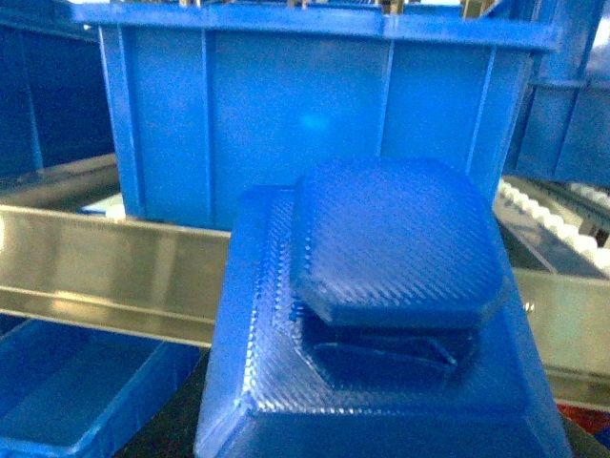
Point x=103, y=423 or point x=417, y=106, farther from camera?
Depth comparison of point x=103, y=423 and point x=417, y=106: the farther is point x=103, y=423.
Using depth, how far is point x=39, y=227 from point x=417, y=106?
Measured in 3D, the distance from point x=39, y=227 to point x=417, y=106 is 29 centimetres.
Along the viewing direction, how far away is point x=309, y=130?
In this image, the depth of point x=309, y=130 is roughly 29 centimetres.
Distance from camera to point x=437, y=31: does it exceed 40 centimetres? Answer yes or no.
no
depth from camera for point x=215, y=134
The camera is separated from point x=215, y=134 by 30 centimetres.
How far do you reckon point x=309, y=130 is from point x=219, y=31?
Measured point to point, point x=309, y=130 and point x=219, y=31 are 9 centimetres apart.
